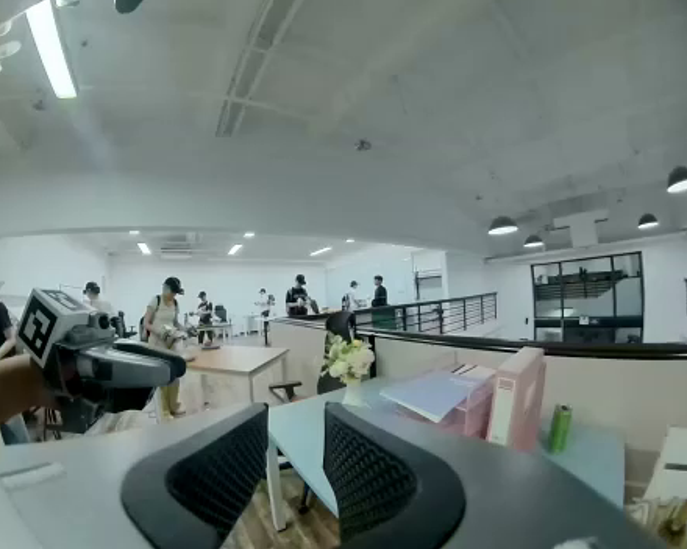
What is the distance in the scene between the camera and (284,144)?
9.692 feet

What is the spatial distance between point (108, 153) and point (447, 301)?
651.5cm

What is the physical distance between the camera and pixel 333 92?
7.666 ft

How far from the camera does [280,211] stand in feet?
9.74

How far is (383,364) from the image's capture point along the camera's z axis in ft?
4.58

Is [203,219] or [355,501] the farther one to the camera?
[203,219]

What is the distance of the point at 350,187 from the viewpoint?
3.54 metres

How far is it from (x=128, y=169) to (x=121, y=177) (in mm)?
131

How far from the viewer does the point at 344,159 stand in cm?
345.1

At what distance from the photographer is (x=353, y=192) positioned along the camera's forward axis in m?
3.57

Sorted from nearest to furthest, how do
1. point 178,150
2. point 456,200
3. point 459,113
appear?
point 178,150 < point 459,113 < point 456,200

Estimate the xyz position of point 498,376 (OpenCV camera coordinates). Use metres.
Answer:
(0.357, 0.220, 0.473)

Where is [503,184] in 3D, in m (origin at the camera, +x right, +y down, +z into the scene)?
(3.248, -1.787, 4.323)

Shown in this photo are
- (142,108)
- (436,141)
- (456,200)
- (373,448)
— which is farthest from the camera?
(456,200)

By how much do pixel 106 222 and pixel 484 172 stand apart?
5717 mm

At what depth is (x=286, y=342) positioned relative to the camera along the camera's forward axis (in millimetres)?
2299

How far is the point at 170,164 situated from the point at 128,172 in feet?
1.66

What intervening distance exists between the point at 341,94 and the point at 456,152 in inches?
84.90

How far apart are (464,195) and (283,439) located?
547.5 centimetres

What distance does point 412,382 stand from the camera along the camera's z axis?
2.197 ft

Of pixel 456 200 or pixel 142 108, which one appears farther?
pixel 456 200

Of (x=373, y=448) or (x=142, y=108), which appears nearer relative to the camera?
(x=373, y=448)

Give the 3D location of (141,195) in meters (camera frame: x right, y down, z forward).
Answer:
(-2.191, -0.935, 1.957)
